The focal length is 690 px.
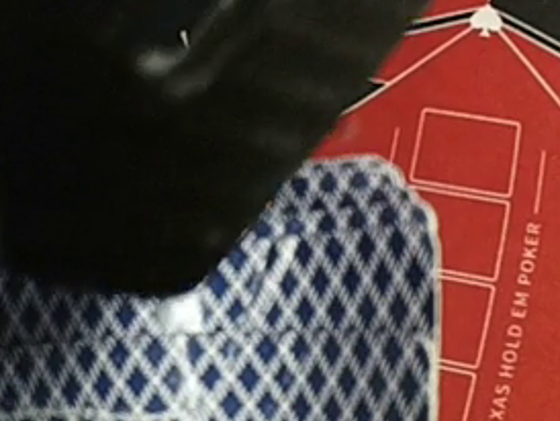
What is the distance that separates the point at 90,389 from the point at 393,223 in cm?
3.2

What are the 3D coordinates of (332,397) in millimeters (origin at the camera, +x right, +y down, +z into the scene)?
(5, 18, 64)

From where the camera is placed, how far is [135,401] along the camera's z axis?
2.35 inches

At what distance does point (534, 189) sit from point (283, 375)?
9.97 inches

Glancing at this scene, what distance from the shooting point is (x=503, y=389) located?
10.59 inches

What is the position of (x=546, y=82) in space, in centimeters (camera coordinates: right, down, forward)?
(12.5, -5.6, 30.0)

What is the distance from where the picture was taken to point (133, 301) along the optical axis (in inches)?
2.37

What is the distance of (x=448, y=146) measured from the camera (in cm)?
30.2

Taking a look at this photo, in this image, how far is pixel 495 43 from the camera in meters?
0.311

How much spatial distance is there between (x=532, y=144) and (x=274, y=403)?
0.262 metres

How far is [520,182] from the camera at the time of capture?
29.1cm

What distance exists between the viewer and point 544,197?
0.940ft

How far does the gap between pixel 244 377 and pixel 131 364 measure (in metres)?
0.010

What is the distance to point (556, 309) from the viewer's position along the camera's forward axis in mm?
273

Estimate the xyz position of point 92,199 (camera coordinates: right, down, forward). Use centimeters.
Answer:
(-1.3, -0.1, 4.6)

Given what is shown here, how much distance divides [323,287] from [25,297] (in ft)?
0.090

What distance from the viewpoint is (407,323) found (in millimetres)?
67

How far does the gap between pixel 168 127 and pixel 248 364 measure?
27 millimetres
